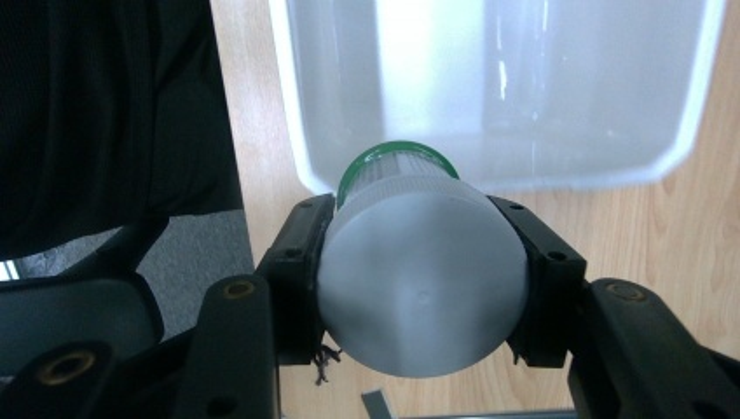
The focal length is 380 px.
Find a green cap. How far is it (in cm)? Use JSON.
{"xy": [398, 149], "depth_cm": 12.6}
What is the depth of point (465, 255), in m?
0.074
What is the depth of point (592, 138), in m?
0.292
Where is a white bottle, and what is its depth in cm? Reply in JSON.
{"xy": [423, 287], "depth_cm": 7.5}
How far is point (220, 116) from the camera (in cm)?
32.4
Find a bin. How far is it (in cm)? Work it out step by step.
Position in the image: (522, 105)
Edge pixels: (283, 96), (705, 96)
Size in the image = 705 - 283 = 422 px
Actual size ≈ 31.2 cm
Distance from the camera = focal length × actual size / size in the image = 380 × 31.2 / 422 = 28.1 cm
